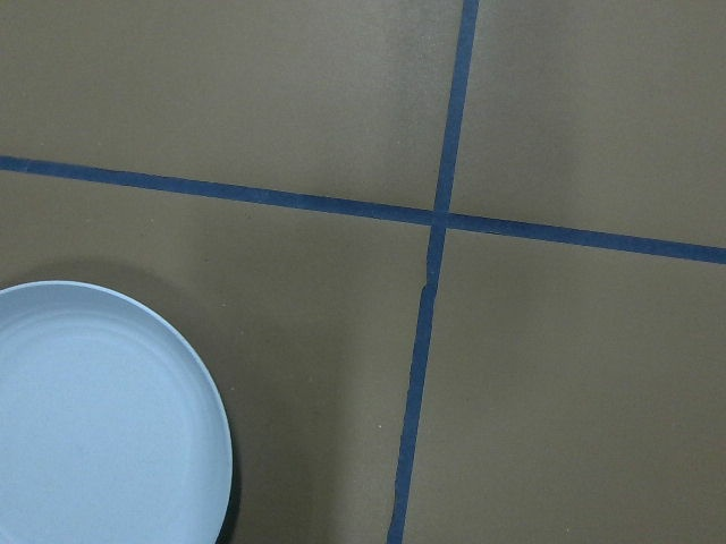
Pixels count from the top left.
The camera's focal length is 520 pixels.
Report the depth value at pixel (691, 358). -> around 337 mm
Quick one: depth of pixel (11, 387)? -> around 357 mm
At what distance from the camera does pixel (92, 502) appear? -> around 355 mm
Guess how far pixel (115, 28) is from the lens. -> around 362 mm
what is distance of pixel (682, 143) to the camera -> around 339 mm
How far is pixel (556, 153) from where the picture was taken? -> around 343 mm
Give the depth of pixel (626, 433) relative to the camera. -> around 339 mm
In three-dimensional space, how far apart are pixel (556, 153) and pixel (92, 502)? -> around 389 mm
